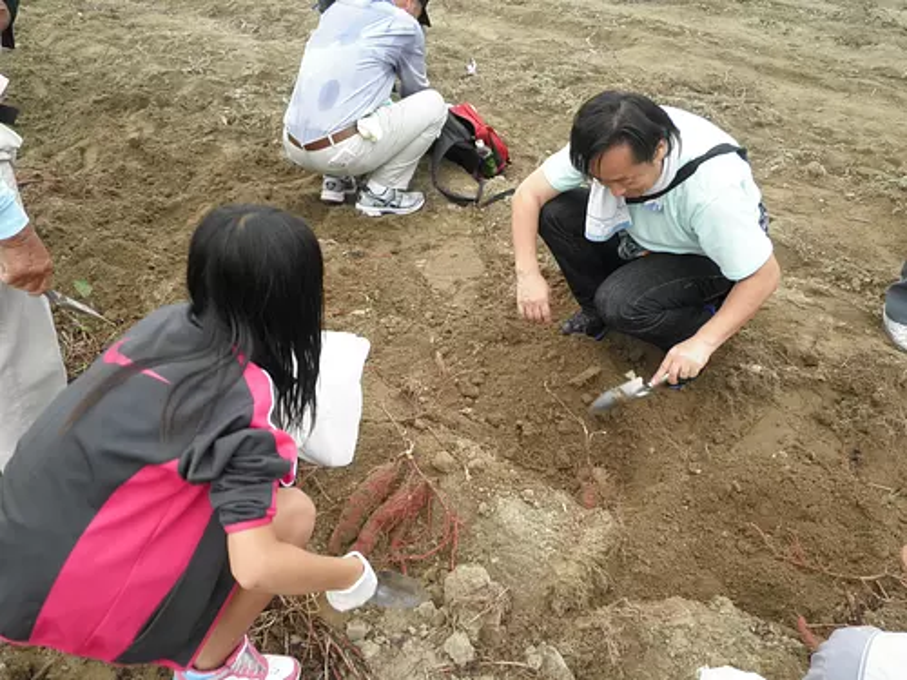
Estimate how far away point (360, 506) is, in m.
2.156
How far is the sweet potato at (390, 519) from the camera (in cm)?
212.1
